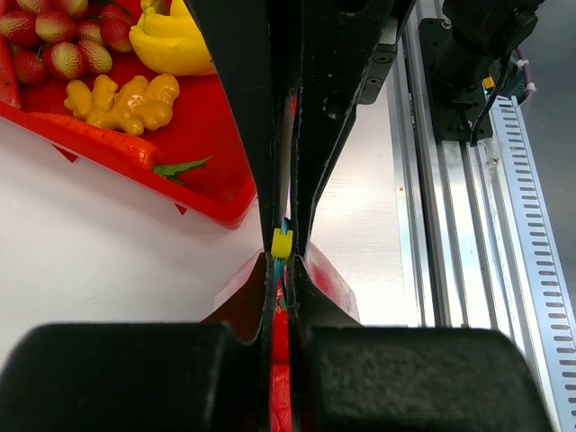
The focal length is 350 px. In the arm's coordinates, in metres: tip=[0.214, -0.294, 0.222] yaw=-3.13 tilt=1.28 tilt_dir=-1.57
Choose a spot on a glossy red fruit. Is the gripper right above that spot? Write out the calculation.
Glossy red fruit: pixel (31, 69)
Spot straight below the gripper: (284, 264)
Offset right in the picture ~ -0.298 m
Offset up in the picture ~ 0.278 m
Picture right, in the arm's axes = (cos(yaw), sin(yaw)) = (cos(-3.13), sin(-3.13)) = (-1.000, -0.012)
Picture up, in the arm's axes = (-sin(yaw), cos(yaw)) = (0.012, -1.000)
Move = offset right * picture right + offset up * picture up = -0.298 * (-1.000, -0.012) + 0.278 * (0.012, -1.000) = (0.301, -0.274) m
Target = tip + move = (0.214, -0.294) + (0.301, -0.274) = (0.515, -0.568) m
Distance to move = sqrt(0.301**2 + (-0.274)**2) = 0.407 m
Lined up (within 0.02 m)? 0.407 >= 0.02, so no
